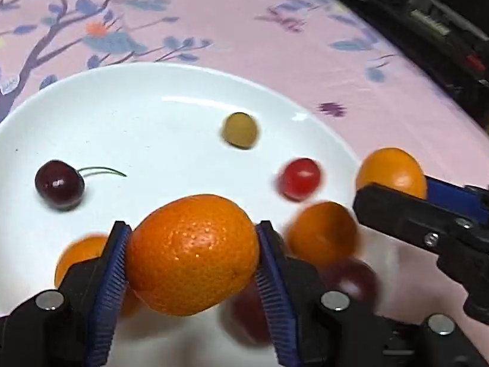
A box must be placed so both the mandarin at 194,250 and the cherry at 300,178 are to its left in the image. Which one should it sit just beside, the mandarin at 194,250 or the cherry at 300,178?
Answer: The cherry
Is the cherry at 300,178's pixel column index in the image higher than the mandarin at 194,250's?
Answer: Yes
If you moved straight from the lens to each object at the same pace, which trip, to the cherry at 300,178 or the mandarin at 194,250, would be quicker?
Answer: The mandarin
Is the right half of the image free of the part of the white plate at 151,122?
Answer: Yes
